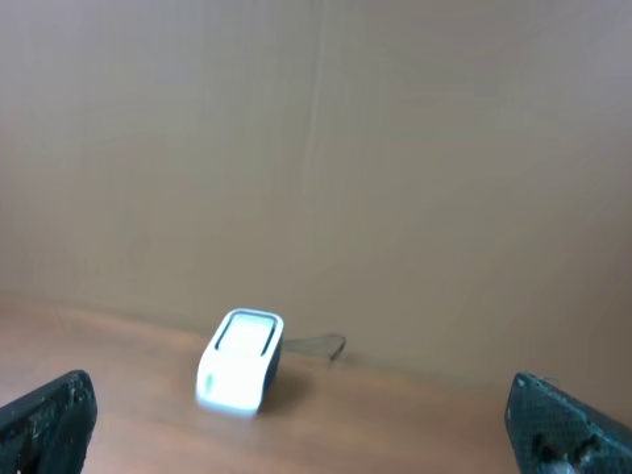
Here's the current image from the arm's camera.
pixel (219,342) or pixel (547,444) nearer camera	pixel (547,444)
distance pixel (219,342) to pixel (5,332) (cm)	40.5
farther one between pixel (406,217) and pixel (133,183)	pixel (133,183)
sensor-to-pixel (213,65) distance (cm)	65.5
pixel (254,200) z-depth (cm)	68.2
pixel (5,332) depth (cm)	68.9
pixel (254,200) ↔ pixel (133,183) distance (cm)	22.5
